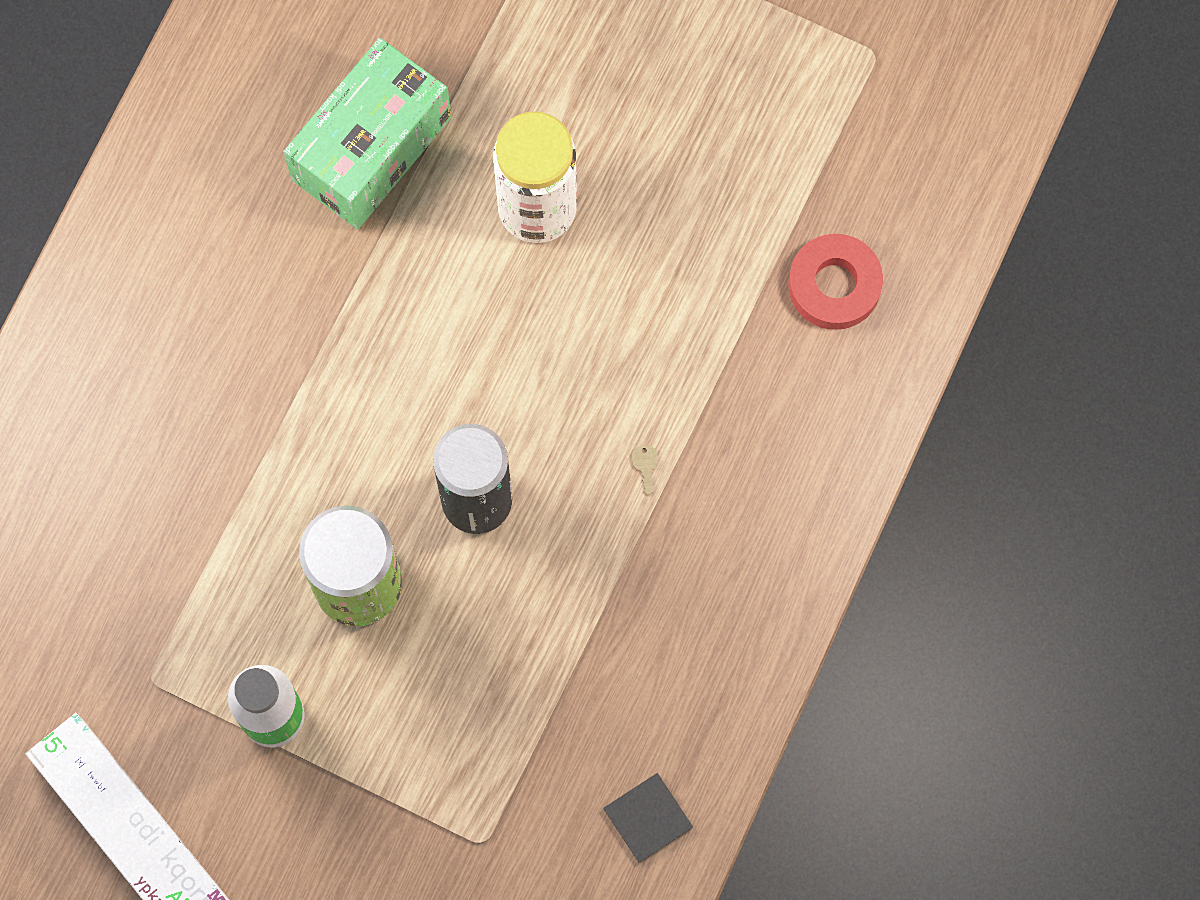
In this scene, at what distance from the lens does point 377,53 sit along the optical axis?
2.345 meters

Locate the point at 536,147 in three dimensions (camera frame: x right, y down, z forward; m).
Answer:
(-0.046, -0.219, 2.251)

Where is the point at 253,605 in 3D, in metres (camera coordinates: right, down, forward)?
(-0.257, 0.116, 2.314)

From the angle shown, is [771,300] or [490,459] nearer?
[490,459]

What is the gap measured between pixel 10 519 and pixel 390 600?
298mm

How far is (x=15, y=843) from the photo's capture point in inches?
89.53

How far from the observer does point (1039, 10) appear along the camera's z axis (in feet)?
7.975

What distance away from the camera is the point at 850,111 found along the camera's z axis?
94.78 inches

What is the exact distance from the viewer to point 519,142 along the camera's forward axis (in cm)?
225.2

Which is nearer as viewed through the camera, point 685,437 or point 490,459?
point 490,459

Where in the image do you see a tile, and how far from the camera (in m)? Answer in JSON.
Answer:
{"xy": [648, 817], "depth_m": 2.275}

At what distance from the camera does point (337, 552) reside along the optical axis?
219.9 centimetres

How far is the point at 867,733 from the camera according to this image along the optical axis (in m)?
3.003

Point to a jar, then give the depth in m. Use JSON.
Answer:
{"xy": [535, 177], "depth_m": 2.246}

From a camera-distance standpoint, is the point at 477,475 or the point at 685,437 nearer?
the point at 477,475

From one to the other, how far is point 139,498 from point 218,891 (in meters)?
0.307

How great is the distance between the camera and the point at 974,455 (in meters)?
3.069

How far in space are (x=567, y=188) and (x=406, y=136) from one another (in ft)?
0.446

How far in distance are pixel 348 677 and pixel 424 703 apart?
0.060 metres
